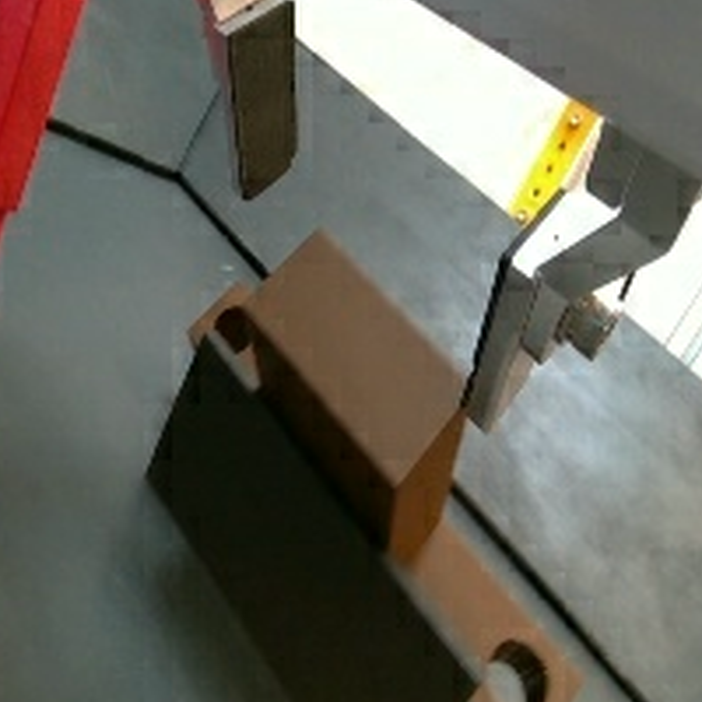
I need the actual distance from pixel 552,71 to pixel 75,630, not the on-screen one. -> About 14.4 cm.
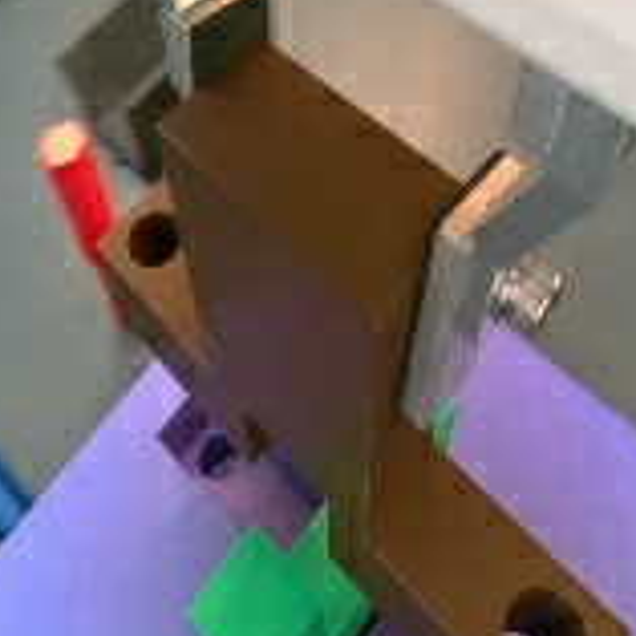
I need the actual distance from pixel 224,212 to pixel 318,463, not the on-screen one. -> About 6.1 cm.
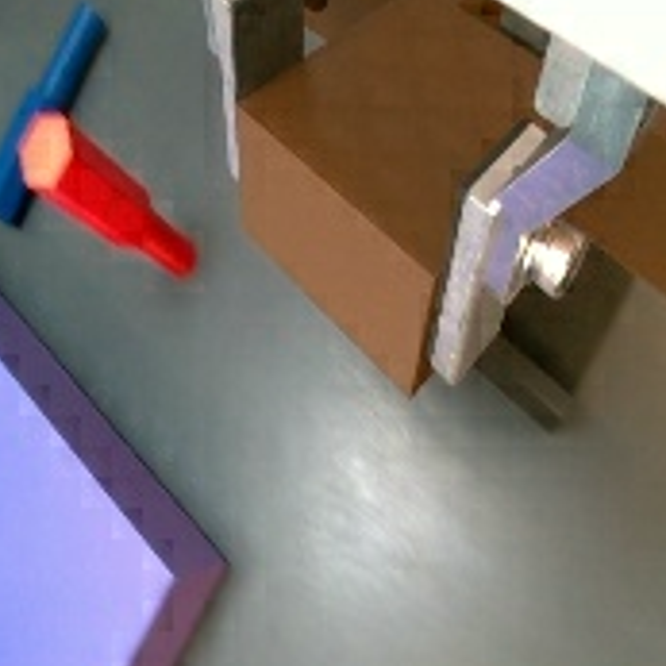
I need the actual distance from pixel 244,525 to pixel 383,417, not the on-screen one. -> About 7.5 cm.
